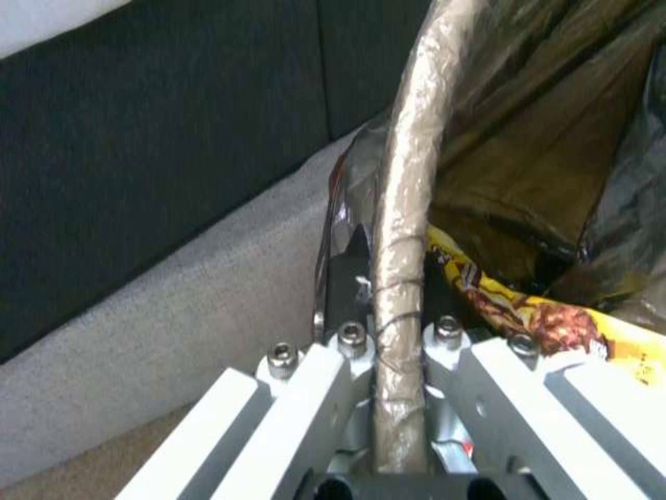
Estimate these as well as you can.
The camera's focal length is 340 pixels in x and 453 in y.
The depth of the point at (128, 339) is 297 mm.
Measured from the camera, the point at (244, 289) is 323 mm away.
The point at (246, 414) lies at roughly 82 mm from the camera.
